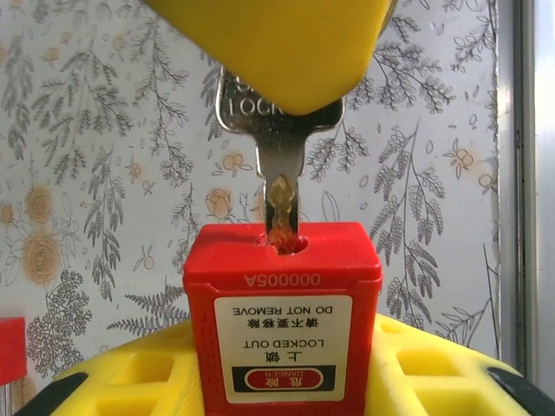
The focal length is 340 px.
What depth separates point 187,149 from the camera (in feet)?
0.720

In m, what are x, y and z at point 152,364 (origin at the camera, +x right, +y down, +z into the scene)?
(-0.026, 0.032, 0.068)

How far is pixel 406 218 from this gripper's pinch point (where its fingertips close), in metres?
0.106

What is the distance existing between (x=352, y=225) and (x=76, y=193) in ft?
0.797

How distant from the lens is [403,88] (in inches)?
6.97

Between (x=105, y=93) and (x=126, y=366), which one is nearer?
(x=126, y=366)

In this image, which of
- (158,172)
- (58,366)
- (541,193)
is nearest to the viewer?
(541,193)

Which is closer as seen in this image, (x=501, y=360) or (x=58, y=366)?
(x=501, y=360)

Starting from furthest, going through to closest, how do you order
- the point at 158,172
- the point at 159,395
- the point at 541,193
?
the point at 158,172, the point at 541,193, the point at 159,395

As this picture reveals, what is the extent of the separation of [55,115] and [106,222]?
0.100m

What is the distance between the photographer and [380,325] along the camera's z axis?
0.264ft

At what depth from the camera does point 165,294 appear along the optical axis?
22.0 cm

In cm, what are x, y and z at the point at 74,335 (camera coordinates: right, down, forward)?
(-15.1, 9.3, 24.5)

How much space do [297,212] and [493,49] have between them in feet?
0.526

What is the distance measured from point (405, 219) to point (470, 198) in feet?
0.105

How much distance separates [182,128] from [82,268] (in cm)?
12.8

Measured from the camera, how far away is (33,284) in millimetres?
261

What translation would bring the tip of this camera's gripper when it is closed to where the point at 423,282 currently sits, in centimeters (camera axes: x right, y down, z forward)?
(7.0, 0.3, 7.6)

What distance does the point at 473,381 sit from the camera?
0.057 meters

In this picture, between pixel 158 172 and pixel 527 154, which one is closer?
pixel 527 154

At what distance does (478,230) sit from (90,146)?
0.846 feet

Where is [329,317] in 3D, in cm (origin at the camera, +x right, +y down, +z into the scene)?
(1.0, 2.1, 6.6)

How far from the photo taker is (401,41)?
0.586 ft

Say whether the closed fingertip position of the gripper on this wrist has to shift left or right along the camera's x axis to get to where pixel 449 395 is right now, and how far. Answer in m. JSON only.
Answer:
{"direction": "right", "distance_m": 0.026}

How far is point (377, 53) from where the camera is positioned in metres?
0.183

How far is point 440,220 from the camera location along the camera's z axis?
16.8cm

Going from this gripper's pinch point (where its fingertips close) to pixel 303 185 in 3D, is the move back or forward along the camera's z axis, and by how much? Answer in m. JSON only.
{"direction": "forward", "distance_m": 0.099}
